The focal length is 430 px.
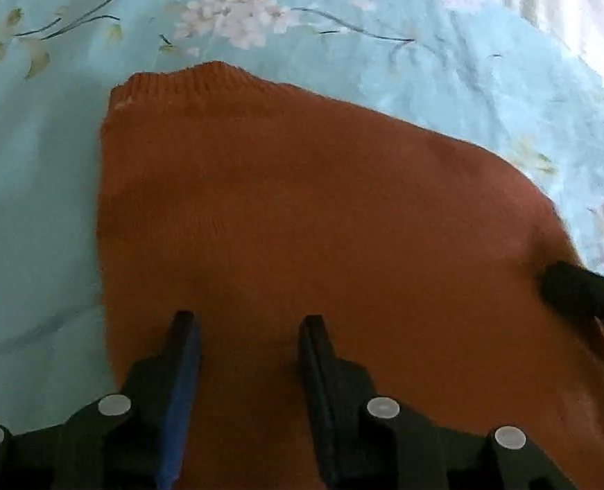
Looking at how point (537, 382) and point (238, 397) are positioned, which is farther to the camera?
point (537, 382)

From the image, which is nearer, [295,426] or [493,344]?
[295,426]

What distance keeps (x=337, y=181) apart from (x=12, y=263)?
0.423 ft

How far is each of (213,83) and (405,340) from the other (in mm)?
126

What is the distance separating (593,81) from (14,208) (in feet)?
1.950

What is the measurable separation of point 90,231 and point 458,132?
22.9 centimetres

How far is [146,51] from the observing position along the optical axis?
0.197m

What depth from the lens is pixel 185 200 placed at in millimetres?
143

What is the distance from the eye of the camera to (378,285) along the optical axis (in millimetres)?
151

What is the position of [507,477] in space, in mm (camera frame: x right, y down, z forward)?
(38, 42, 62)

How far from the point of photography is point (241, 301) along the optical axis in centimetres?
13.1

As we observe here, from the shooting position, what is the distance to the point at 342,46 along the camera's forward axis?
10.08 inches

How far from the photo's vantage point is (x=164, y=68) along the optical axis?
197 millimetres

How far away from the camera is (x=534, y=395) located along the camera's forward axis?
0.151 m

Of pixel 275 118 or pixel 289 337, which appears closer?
pixel 289 337

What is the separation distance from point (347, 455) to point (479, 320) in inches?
4.19

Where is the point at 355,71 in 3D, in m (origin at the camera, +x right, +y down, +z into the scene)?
(0.035, -0.107, 0.250)

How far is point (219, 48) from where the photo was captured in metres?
0.216

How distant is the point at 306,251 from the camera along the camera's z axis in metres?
0.147

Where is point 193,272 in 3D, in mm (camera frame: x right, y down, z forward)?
(-34, 9, 133)

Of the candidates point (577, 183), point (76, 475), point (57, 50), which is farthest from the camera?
point (577, 183)

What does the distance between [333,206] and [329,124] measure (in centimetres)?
4.1

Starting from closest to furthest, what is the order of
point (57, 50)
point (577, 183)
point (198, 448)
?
point (198, 448)
point (57, 50)
point (577, 183)
